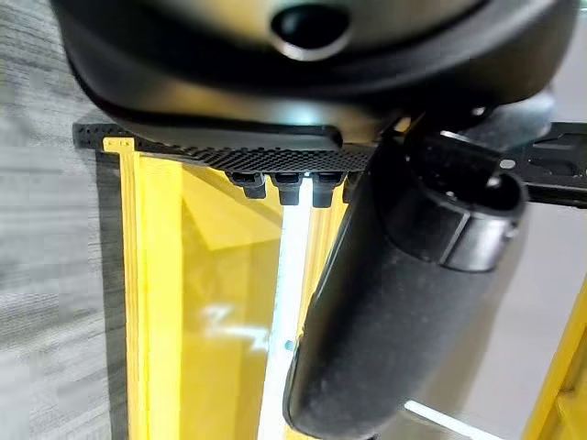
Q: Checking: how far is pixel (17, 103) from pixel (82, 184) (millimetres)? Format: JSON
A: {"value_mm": 171}
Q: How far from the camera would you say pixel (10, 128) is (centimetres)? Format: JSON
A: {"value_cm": 48}
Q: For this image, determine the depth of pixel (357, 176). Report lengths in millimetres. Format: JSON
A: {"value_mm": 148}
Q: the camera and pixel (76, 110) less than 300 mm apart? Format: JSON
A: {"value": false}
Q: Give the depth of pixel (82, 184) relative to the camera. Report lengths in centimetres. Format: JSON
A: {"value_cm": 59}
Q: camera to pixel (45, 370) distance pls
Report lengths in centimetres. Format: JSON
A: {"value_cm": 60}
